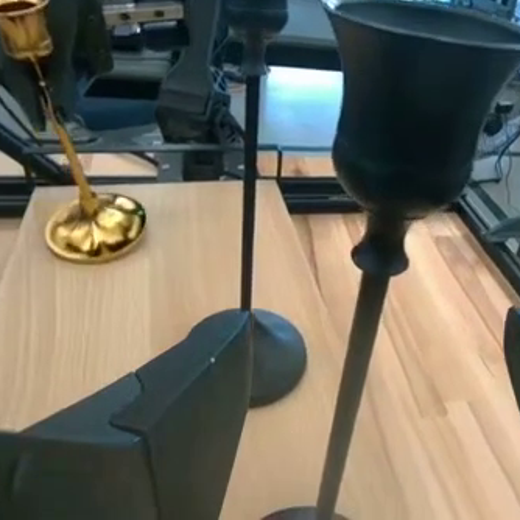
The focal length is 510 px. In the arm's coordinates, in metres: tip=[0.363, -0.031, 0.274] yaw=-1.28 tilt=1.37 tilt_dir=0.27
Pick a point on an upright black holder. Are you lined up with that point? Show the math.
Upright black holder: pixel (422, 100)
Going straight down, the gripper lands at: (385, 329)
Gap right in the picture ≈ -0.004 m
Gap up in the picture ≈ -0.011 m, ignoring height (the point only appears above the landing spot because of the viewpoint)
Picture right, in the arm's axes = (cos(yaw), sin(yaw)) = (cos(-1.28), sin(-1.28)) = (0.287, -0.958)
Picture up, in the arm's axes = (-sin(yaw), cos(yaw)) = (0.958, 0.287)
Move = gap right × picture right + gap up × picture up = -0.004 × (0.287, -0.958) + (-0.011) × (0.958, 0.287) = (-0.012, 0.001) m
New position = tip + move = (0.363, -0.031) + (-0.012, 0.001) = (0.351, -0.030) m
Length of the move = √((-0.012)² + 0.001²) = 0.012 m
Lined up (within 0.02 m)? 0.012 < 0.02, so yes
